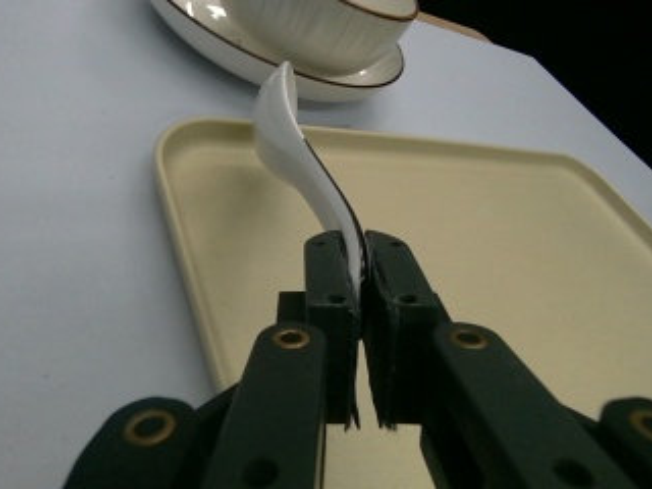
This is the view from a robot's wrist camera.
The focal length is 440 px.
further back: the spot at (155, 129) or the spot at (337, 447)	The spot at (155, 129).
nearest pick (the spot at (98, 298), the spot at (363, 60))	The spot at (98, 298).
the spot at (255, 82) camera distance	9 inches.
